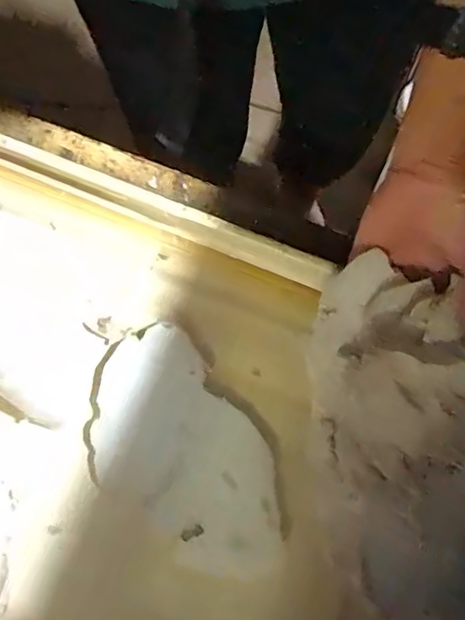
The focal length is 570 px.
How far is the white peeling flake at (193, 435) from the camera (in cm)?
39.8
